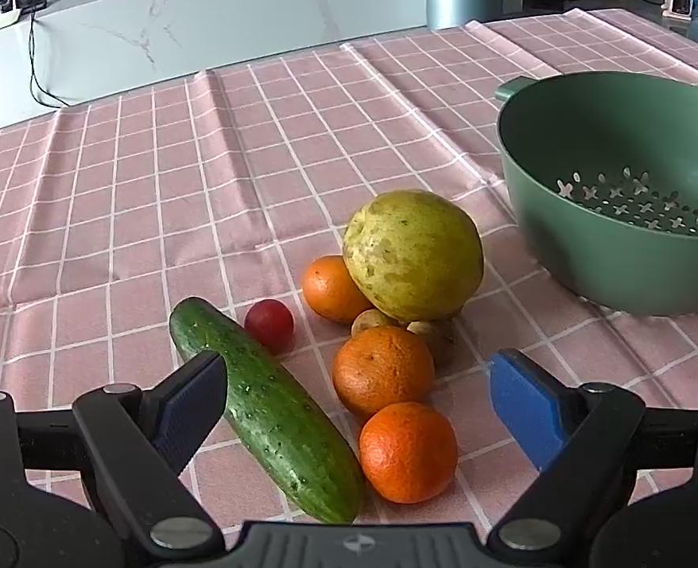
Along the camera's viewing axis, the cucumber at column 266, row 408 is 25.0 centimetres out.
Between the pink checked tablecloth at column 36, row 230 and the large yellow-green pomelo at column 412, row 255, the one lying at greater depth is the pink checked tablecloth.
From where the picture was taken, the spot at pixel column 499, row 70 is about 57.9 centimetres away.
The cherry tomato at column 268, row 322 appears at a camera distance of 31.1 centimetres.
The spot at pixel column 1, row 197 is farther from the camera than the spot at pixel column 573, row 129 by 8.5 centimetres.
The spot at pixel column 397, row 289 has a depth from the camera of 26.5 centimetres.
